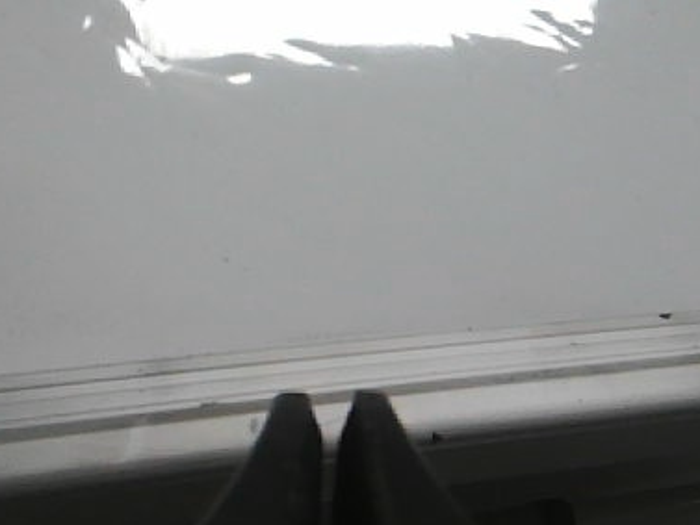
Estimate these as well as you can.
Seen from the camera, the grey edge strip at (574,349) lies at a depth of 7.5 inches.
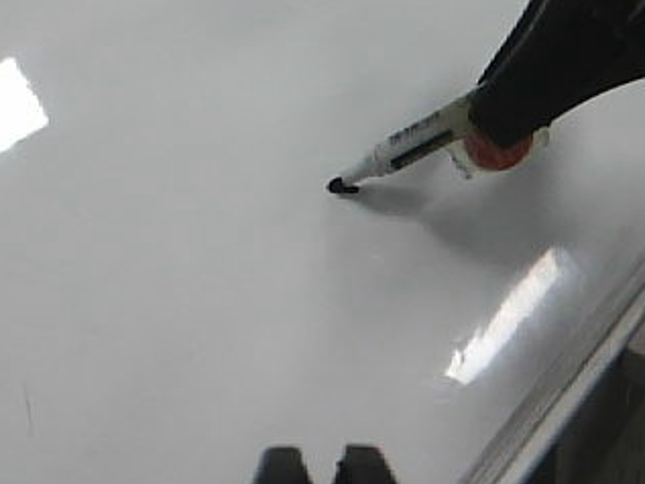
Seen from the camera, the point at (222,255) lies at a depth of 15.1 inches.
